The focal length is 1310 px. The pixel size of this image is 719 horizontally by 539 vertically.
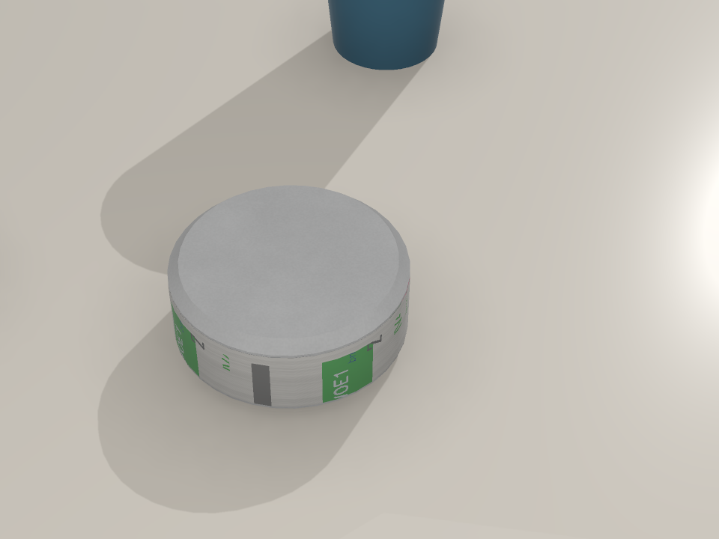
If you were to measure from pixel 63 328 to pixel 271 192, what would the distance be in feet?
0.299

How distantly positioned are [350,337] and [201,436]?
6.2 centimetres

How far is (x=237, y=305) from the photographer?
1.439 ft

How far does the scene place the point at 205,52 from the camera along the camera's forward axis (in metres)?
0.603

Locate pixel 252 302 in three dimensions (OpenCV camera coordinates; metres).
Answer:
(-0.036, 0.011, 0.440)

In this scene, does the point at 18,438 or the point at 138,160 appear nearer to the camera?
the point at 18,438

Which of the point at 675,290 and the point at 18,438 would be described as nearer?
the point at 18,438

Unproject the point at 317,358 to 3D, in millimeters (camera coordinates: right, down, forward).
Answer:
(-14, 30, 431)

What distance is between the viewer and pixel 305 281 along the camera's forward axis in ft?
1.466

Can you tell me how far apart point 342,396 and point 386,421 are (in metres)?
0.017

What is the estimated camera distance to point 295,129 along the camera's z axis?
56.3 centimetres

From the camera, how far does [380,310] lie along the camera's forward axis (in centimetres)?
43.9

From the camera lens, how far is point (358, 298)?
0.441 meters

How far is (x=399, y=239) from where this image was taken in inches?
18.35

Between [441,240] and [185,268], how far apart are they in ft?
0.367

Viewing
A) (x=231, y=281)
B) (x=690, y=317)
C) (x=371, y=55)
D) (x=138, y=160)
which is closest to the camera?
(x=231, y=281)

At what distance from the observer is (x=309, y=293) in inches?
17.43

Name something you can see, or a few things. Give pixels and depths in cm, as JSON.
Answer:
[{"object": "can", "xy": [289, 296], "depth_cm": 44.2}]
